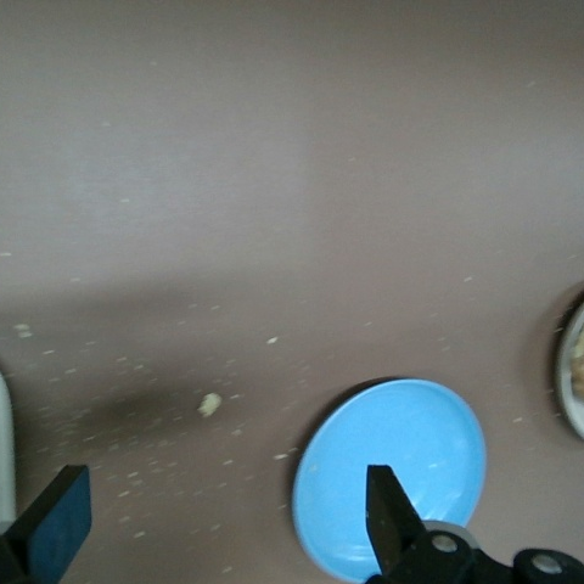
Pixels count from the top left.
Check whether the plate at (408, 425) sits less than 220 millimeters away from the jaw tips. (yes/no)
no

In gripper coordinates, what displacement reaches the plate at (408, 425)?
right by 153 millimeters, down by 86 millimeters, forward by 283 millimeters

